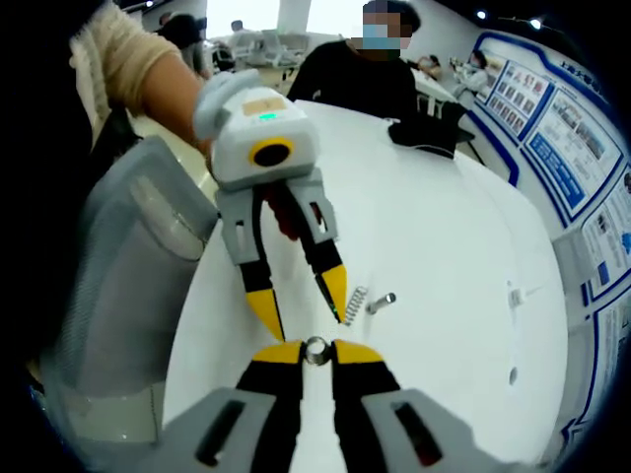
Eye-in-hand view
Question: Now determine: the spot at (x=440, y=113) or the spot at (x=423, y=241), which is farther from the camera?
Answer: spot at (x=440, y=113)

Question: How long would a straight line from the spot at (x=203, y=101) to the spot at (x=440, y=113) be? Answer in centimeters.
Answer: 237.8

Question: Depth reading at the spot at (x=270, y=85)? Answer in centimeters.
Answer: 227.0

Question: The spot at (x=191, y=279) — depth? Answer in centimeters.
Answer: 30.8

